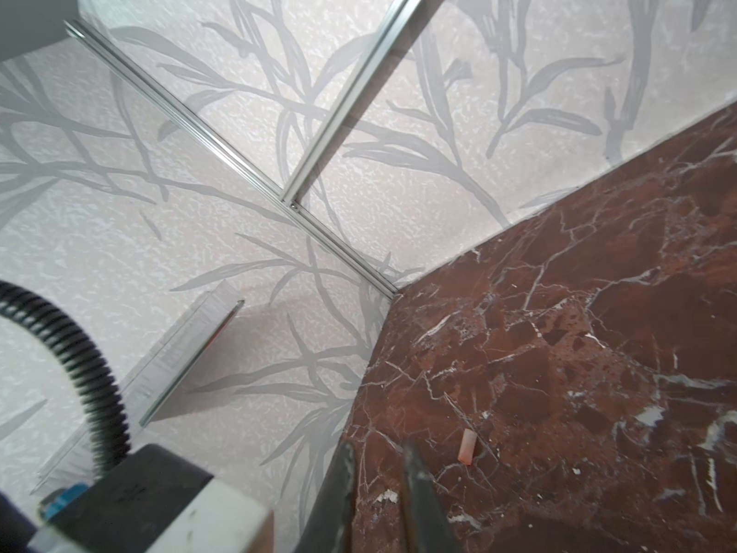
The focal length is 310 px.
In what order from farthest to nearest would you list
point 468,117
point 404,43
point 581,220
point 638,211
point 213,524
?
point 468,117 > point 404,43 > point 581,220 > point 638,211 > point 213,524

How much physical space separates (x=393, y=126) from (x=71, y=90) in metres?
0.684

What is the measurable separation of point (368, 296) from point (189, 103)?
0.637m

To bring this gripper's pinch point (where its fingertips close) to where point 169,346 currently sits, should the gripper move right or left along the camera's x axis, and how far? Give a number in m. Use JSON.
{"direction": "left", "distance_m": 0.326}

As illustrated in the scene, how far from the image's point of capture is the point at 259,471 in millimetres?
624

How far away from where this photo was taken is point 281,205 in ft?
2.755

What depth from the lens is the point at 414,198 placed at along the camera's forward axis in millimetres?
706

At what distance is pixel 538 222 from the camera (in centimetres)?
55.0

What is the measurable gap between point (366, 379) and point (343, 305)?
0.212 m

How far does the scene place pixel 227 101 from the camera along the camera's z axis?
2.336 feet

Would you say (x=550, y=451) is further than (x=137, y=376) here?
No

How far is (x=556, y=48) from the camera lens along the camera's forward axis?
443 mm

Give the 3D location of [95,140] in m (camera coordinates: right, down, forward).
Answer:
(-0.570, -0.266, 0.661)

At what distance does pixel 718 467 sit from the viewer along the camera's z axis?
21.6cm

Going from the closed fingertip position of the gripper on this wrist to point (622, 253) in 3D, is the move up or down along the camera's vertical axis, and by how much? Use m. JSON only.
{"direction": "up", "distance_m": 0.078}

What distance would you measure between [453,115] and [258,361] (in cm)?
61.3

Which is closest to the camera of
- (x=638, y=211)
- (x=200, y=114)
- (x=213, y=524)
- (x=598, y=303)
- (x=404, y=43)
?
(x=213, y=524)

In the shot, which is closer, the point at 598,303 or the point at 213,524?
the point at 213,524

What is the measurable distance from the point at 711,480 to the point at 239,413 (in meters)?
0.673

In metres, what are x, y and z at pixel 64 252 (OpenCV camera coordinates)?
(-0.551, -0.042, 0.574)

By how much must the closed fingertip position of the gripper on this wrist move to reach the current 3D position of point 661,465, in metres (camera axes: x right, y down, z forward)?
(0.231, 0.088, 0.146)

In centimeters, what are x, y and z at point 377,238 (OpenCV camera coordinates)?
(2.4, -9.6, 83.5)

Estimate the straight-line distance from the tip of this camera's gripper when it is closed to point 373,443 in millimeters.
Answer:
521

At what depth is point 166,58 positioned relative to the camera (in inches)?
27.46

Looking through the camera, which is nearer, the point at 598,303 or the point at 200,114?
the point at 598,303

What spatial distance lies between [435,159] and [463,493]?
1.731 ft

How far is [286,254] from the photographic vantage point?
0.816m
